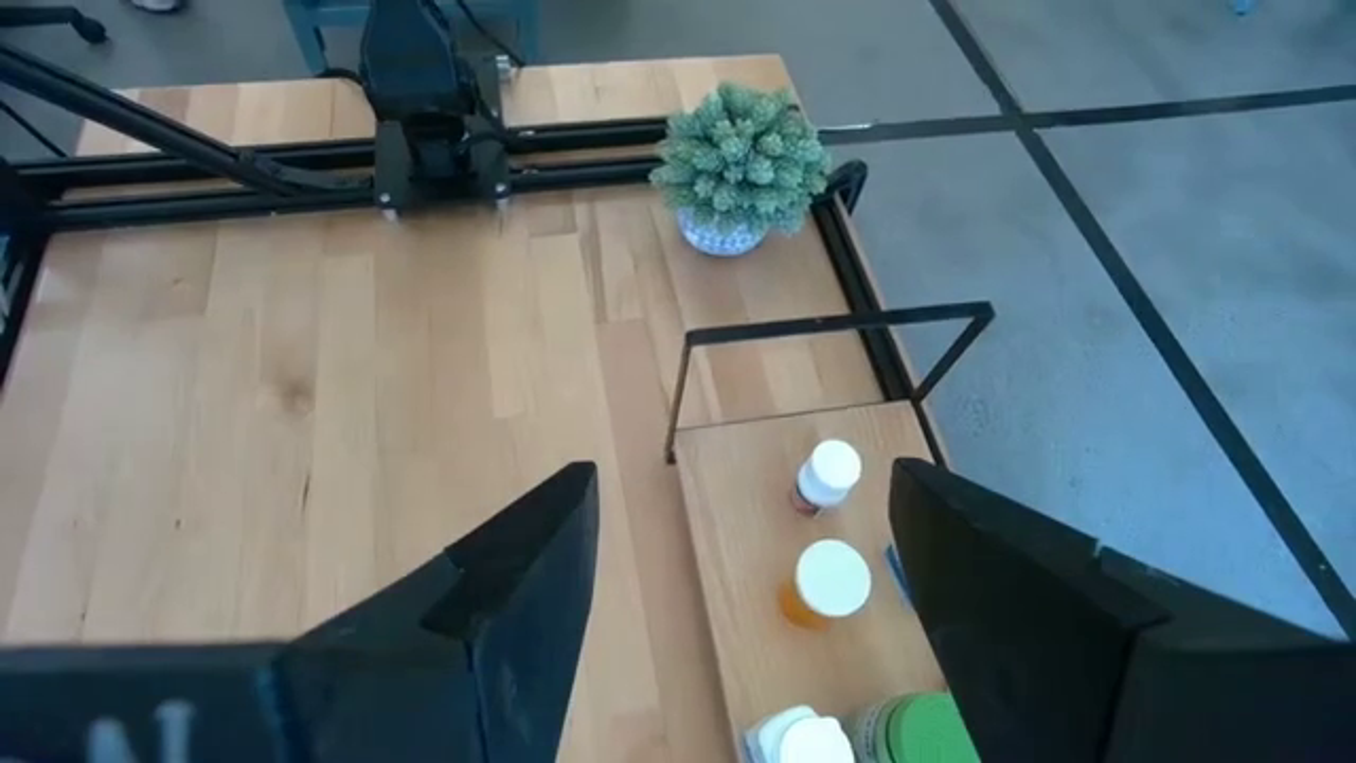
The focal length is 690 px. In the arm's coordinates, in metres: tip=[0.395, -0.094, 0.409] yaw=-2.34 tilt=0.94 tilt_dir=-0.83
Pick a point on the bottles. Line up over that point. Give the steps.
Bottles: pixel (831, 577)
Spot straight below the gripper: (639, 738)
Error right in the picture: about 0.111 m
Error up in the picture: about 0.080 m
Picture right, in the arm's axes = (cos(yaw), sin(yaw)) = (cos(-2.34), sin(-2.34)) = (-0.696, -0.718)
Picture up, in the arm's axes = (-sin(yaw), cos(yaw)) = (0.718, -0.696)
Move = error right * picture right + error up * picture up = 0.111 * (-0.696, -0.718) + 0.080 * (0.718, -0.696) = (-0.020, -0.135) m
Target = tip + move = (0.395, -0.094) + (-0.020, -0.135) = (0.375, -0.229) m
Length of the move = sqrt((-0.020)^2 + (-0.135)^2) = 0.136 m
Lined up before the move (within 0.02 m)? 0.136 >= 0.02, so no
